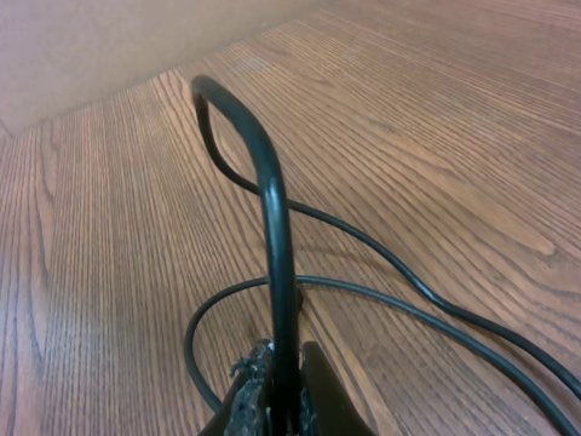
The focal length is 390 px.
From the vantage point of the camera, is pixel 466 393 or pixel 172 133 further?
pixel 172 133

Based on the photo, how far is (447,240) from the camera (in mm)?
226

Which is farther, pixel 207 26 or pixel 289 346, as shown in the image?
pixel 207 26

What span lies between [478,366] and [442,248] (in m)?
0.07

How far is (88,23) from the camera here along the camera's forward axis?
0.47 metres

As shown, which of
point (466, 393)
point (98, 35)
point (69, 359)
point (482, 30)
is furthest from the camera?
point (98, 35)

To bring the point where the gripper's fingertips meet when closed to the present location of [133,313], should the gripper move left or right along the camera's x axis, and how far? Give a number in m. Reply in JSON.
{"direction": "left", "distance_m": 0.099}

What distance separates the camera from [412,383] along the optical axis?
0.18 metres

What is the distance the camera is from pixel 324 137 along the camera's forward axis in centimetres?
32.8

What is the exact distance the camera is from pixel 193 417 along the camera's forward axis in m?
0.19

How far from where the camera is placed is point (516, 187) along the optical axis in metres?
0.24

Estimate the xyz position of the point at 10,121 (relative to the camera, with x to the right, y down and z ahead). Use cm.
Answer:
(-35.2, -12.1, 49.6)

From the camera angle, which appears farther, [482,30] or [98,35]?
[98,35]

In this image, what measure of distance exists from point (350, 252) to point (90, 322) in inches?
6.68

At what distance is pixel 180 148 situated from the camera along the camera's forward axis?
374mm

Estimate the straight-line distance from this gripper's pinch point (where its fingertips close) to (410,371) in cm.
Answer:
10.8

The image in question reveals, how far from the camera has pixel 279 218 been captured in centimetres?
7.4

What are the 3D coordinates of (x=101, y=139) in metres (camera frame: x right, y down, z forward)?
(-0.207, -0.085, 0.431)

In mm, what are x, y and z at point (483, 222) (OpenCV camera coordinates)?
(114, 2, 229)

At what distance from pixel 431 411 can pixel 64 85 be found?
1.772 feet

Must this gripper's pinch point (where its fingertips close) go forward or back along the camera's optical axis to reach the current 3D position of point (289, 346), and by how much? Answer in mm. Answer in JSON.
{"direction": "back", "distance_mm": 20}

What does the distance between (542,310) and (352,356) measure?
0.307ft

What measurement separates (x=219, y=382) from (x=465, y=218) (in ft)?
0.55

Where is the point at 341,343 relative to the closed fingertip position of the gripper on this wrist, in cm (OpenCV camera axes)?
(2.5, 2.9, 10.3)

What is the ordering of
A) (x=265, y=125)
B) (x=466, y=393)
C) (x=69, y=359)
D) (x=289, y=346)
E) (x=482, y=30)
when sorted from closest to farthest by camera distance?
(x=289, y=346) → (x=466, y=393) → (x=69, y=359) → (x=265, y=125) → (x=482, y=30)

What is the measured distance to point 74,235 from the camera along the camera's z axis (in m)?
0.32

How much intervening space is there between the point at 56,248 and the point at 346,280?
0.24 metres
